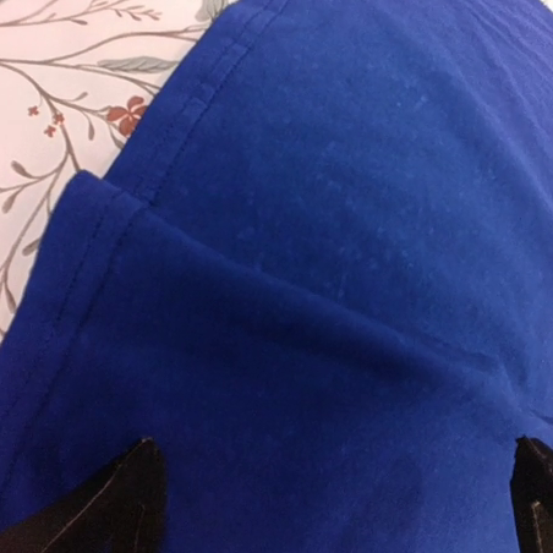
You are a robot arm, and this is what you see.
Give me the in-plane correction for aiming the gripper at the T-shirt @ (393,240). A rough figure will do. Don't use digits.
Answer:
Right two centimetres and up three centimetres
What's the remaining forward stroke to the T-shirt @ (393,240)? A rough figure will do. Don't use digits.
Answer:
Seven centimetres
